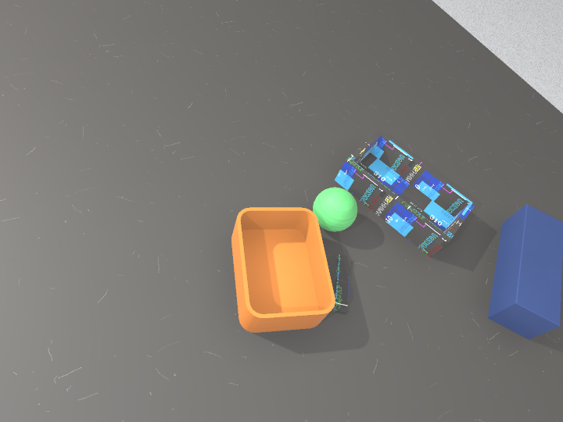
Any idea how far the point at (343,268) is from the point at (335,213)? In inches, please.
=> roughly 2.2 inches
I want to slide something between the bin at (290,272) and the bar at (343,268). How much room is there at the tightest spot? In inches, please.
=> roughly 0.5 inches
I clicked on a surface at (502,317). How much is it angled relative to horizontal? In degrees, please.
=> roughly 90°
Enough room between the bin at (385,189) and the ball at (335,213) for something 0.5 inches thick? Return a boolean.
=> true
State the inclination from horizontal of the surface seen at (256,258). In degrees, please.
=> roughly 0°
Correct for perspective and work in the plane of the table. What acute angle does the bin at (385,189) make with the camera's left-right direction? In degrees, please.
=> roughly 40°
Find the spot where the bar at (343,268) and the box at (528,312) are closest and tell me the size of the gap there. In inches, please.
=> roughly 6.0 inches
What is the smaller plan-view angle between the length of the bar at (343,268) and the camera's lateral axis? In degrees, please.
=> roughly 81°
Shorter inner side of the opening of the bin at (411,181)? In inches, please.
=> roughly 2.4 inches
